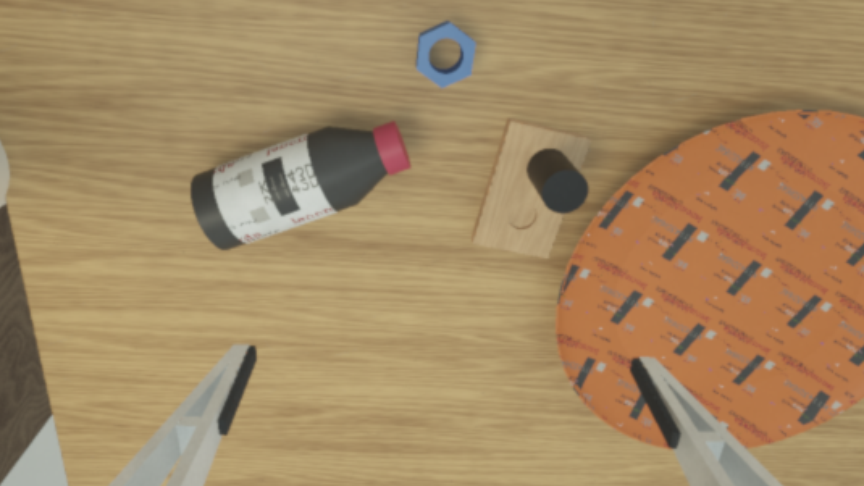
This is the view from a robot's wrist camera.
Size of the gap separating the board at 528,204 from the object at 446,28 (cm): 4 cm
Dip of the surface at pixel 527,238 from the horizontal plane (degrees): 1 deg
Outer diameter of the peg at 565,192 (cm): 3 cm
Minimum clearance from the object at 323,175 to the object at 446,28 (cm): 3 cm
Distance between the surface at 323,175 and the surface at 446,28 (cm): 11 cm
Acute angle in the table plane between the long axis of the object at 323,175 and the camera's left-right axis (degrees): 19 deg
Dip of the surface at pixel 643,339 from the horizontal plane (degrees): 0 deg
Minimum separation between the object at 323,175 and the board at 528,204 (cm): 6 cm
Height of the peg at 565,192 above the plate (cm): 4 cm
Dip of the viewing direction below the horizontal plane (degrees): 63 deg
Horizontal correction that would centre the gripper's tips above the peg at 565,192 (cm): 9 cm
